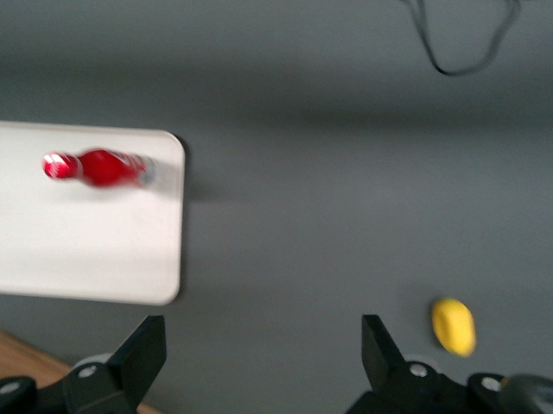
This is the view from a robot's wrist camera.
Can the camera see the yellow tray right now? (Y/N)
N.

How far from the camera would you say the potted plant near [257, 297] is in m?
No potted plant in view.

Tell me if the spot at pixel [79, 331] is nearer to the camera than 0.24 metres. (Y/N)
N.

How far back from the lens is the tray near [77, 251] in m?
0.516

